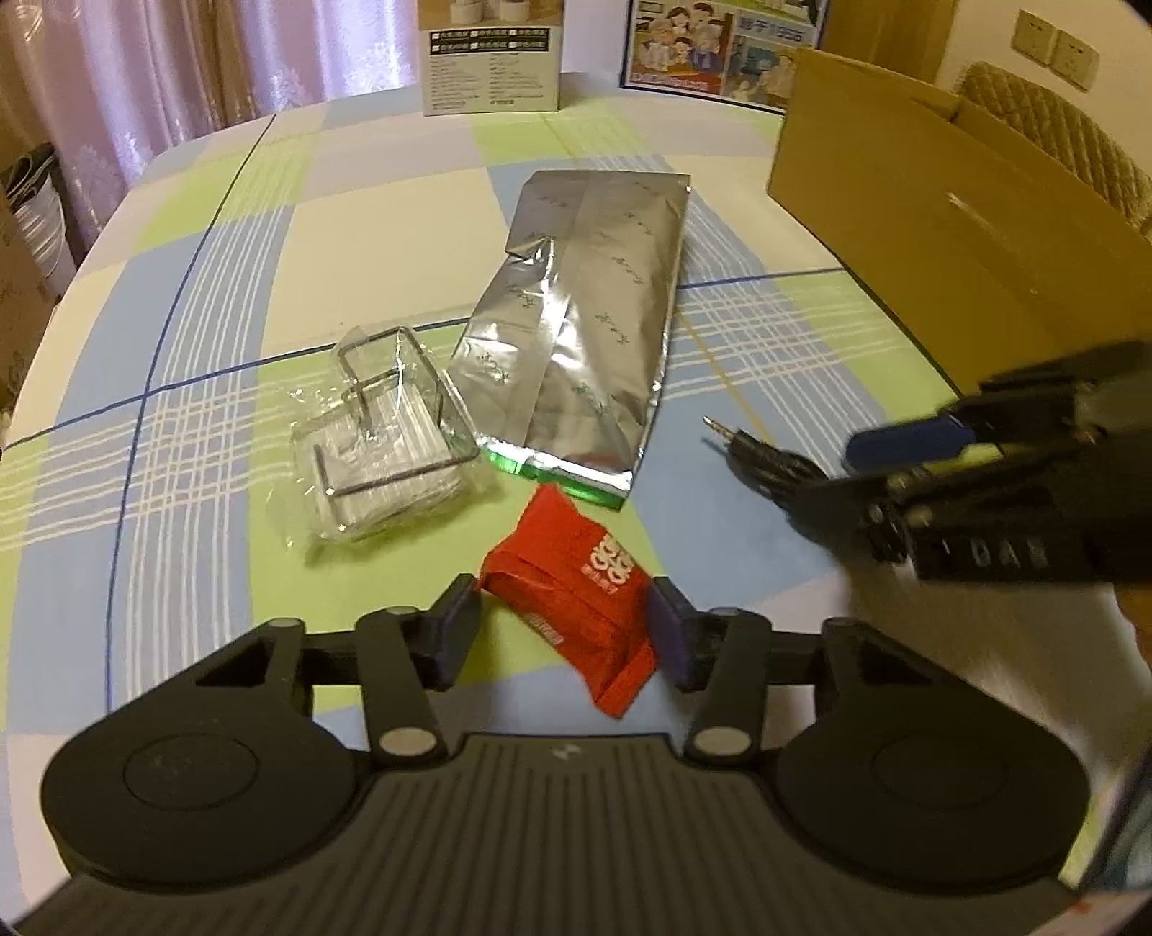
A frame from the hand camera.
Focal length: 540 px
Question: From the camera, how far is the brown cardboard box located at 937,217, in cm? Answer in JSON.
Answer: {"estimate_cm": 22.1}

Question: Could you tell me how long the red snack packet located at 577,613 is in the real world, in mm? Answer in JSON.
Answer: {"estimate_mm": 60}

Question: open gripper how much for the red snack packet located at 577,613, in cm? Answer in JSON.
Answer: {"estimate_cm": 3.6}

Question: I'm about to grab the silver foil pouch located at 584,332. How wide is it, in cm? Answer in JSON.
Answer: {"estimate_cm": 7.7}

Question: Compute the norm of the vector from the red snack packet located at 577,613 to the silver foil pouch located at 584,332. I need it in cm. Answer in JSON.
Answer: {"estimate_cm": 10.8}

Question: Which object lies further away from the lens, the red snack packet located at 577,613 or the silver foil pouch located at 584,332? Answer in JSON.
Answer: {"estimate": "silver foil pouch"}

